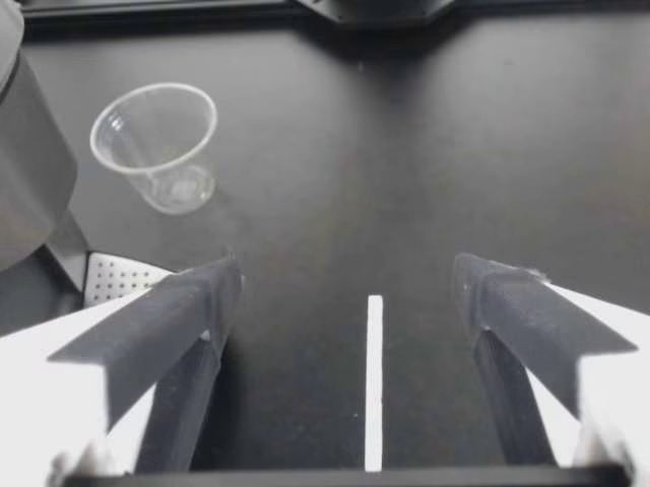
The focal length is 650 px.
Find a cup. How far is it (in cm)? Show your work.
Position in the image: (157, 142)
Opposite edges: (151, 206), (155, 84)
Apparent span = sqrt((155 - 151)^2 + (206 - 84)^2) = 122 px
Physical span: about 9.4 cm
Distance from the camera = focal length * physical span / apparent span = 650 * 9.4 / 122 = 50.1 cm
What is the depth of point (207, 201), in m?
0.52
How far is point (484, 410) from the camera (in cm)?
39.6
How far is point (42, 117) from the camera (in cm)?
25.8
